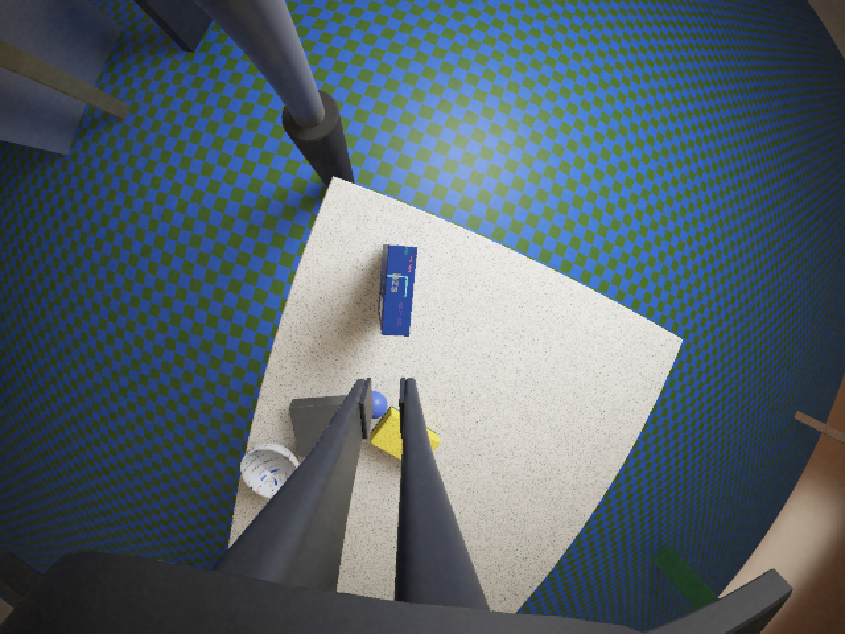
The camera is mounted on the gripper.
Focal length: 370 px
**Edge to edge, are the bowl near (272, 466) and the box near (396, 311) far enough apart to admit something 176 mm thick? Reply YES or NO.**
YES

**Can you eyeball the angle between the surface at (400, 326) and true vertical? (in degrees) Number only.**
90

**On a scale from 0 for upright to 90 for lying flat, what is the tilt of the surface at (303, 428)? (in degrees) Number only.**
90

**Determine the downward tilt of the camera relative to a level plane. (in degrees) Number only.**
76

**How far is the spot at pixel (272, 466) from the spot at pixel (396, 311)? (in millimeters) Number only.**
418

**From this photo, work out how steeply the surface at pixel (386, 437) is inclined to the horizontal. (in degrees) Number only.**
1

